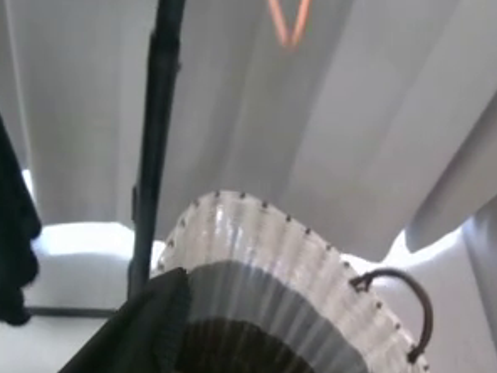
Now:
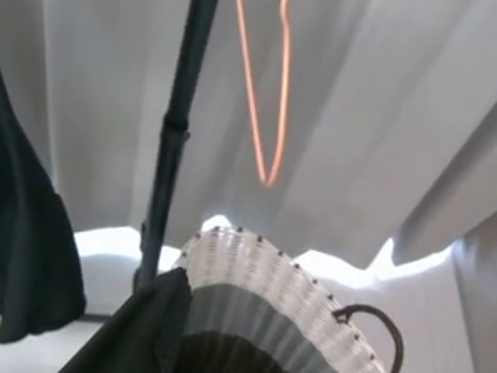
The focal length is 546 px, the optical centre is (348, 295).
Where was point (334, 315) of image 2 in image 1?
[352, 283]
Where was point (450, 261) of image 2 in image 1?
[463, 241]
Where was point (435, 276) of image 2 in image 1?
[450, 260]
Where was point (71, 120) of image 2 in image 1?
[51, 97]
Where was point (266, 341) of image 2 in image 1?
[276, 325]
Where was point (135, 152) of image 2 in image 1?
[122, 131]
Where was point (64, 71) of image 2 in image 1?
[40, 39]
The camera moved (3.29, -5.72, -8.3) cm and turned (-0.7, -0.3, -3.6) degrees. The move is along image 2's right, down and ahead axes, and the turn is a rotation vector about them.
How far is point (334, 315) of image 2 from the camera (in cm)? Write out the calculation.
Match in image 1: (352, 283)
Lens distortion: small
With the camera's turn undone = (352, 283) rotated by (0.7, 0.3, 3.6) degrees = (356, 277)
Shift in y = 277 - 315 = -38 px
Pixels from centre = 277 - 295 = -18 px
Depth = (focal length * move down - pixels from centre * move ahead) / shift = (546 * (-5.72) - (-18) * (-8.3)) / (-38) = (-3123.12 - 149.4) / (-38) = -3272.52 / (-38) = 86.1 cm
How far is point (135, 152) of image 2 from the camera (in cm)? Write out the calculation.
Match in image 1: (122, 131)
Lens distortion: small
With the camera's turn undone = (122, 131) rotated by (0.7, 0.3, 3.6) degrees = (135, 110)
Shift in y = 110 - 152 = -42 px
Pixels from centre = 110 - 295 = -185 px
Depth = (focal length * move down - pixels from centre * move ahead) / shift = (546 * (-5.72) - (-185) * (-8.3)) / (-42) = (-3123.12 - 1535.5) / (-42) = -4658.62 / (-42) = 110.9 cm
